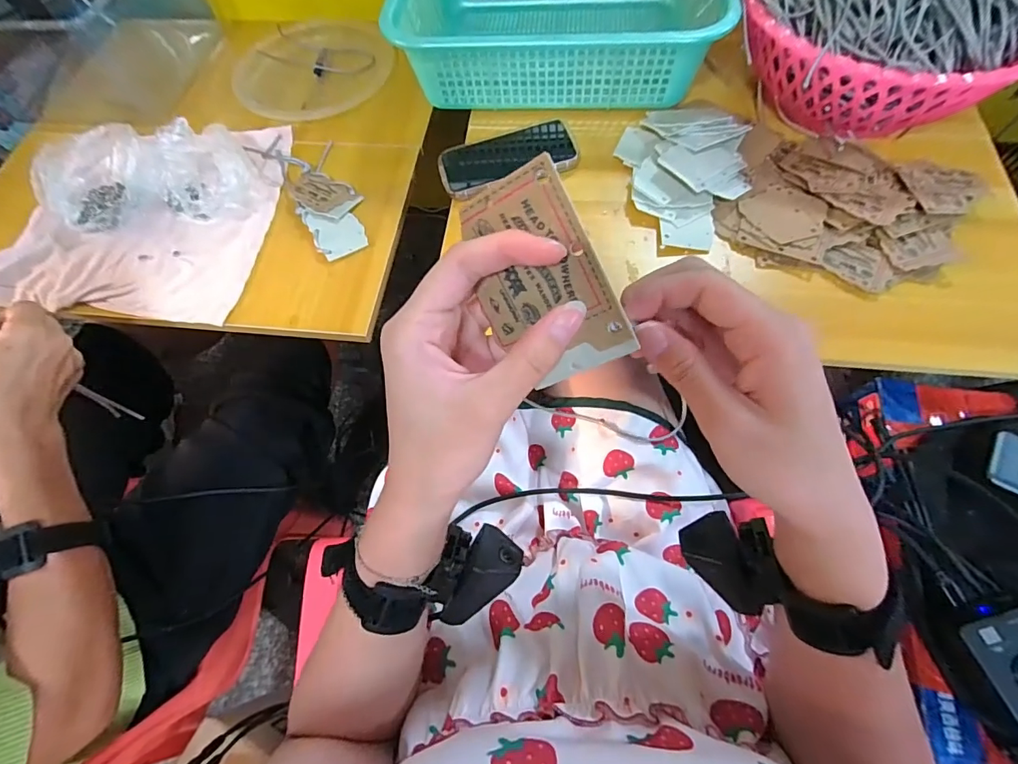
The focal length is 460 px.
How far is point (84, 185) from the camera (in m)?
0.553
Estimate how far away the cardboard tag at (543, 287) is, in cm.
19.1
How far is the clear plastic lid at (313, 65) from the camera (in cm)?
69.2
